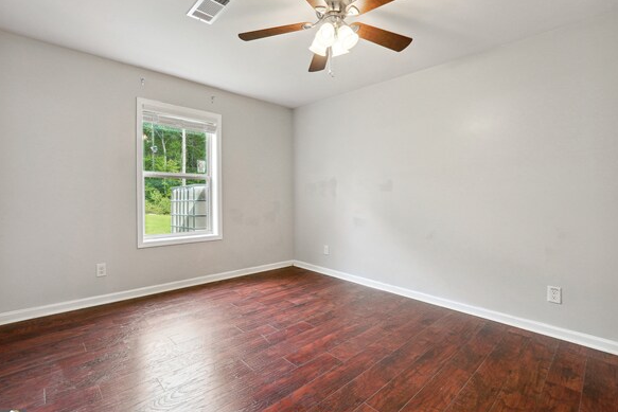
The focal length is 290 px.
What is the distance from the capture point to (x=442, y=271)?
10.2 feet

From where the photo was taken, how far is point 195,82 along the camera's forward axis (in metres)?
3.54

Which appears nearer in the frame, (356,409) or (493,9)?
(356,409)

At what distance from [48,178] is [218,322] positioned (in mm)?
2061

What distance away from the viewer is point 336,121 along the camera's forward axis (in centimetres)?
408

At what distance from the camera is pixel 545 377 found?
1910mm

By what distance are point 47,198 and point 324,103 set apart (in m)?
3.41

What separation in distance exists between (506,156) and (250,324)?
274 cm

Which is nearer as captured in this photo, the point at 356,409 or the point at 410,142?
the point at 356,409

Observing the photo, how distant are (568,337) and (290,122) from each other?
4072mm

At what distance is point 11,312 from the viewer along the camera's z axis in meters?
2.45

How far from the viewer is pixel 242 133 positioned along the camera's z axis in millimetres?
4086

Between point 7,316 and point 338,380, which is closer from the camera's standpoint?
point 338,380

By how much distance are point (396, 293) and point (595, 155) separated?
214 cm

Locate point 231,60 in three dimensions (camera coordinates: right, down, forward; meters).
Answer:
(-0.80, -1.48, 2.95)

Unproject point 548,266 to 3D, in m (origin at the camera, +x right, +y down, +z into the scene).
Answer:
(1.98, 0.50, 2.51)

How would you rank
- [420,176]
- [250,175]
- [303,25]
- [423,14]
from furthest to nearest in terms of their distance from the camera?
[250,175] > [420,176] > [423,14] > [303,25]

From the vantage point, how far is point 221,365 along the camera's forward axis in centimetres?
193

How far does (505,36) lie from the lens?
2.56 meters

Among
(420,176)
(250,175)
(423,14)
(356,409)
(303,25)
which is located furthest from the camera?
(250,175)

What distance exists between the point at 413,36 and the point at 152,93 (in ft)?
9.03

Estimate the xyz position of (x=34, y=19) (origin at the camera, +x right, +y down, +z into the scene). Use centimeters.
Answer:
(-218, -148, 223)

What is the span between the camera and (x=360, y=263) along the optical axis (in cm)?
383
